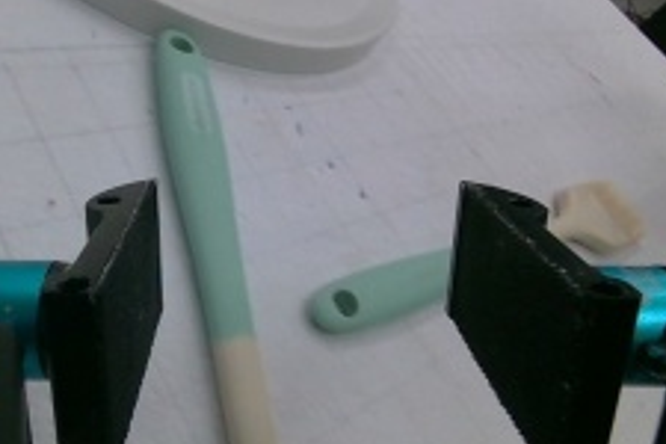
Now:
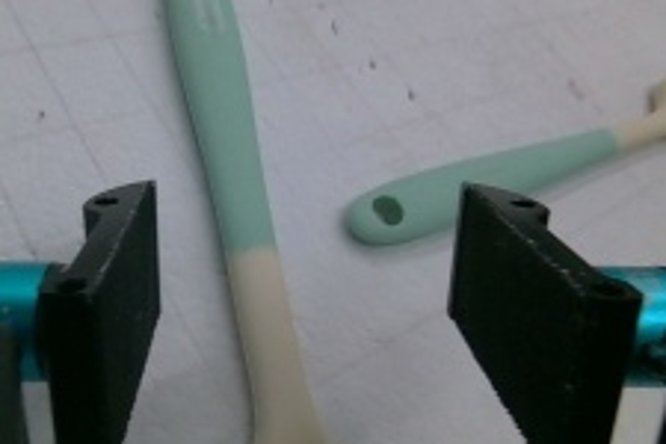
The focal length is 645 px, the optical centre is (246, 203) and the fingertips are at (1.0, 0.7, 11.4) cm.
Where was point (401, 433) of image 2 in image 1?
out of view
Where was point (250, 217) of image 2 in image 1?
[231, 303]
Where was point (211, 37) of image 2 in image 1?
[199, 136]
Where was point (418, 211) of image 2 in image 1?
[370, 303]
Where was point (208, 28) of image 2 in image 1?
[197, 128]
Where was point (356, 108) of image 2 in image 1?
[317, 204]
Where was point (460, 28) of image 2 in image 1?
[403, 132]
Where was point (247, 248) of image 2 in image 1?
[229, 333]
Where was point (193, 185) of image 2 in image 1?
[182, 273]
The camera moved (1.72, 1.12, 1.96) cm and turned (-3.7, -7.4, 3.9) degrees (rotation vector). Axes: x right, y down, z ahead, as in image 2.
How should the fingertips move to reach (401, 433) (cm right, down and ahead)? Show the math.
Same point in image 1: out of view, so can't triangulate
Depth by eye ≈ 12.3 cm
Right of the camera = (x − centre x) × depth ÷ focal length = (401 − 246) × 12.3 ÷ 645 = 3.0 cm
Down from the camera = (y − centre y) × depth ÷ focal length = (433 − 203) × 12.3 ÷ 645 = 4.4 cm
Offset = (right, down, depth) − fingertips = (3.0, 4.4, 12.3) − (1.0, 0.7, 11.4) = (2.0, 3.7, 0.9) cm
Would closing now pinch that exact spot? no
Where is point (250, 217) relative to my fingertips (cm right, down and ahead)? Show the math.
Same point in image 1: (231, 303)
Lens distortion: small
With the camera's turn undone = (231, 303) rotated by (3.7, 7.4, -3.9) degrees = (320, 259)
Parallax in x = 320 − 250 = 70 px
Pixels from centre = 320 − 246 = 74 px
Depth = (focal length × move right − pixels from centre × move ahead) ÷ parallax = (645 × 1.72 − 74 × 1.96) ÷ 70 = (1109.4 − 145.04) ÷ 70 = 964.36 ÷ 70 = 13.8 cm
Right of the camera = (x − centre x) × depth ÷ focal length = (250 − 246) × 13.8 ÷ 645 = 0.1 cm
Down from the camera = (y − centre y) × depth ÷ focal length = (217 − 203) × 13.8 ÷ 645 = 0.3 cm
Offset = (right, down, depth) − fingertips = (0.1, 0.3, 13.8) − (1.0, 0.7, 11.4) = (-0.9, -0.4, 2.4) cm
Would closing now pinch that exact spot? no
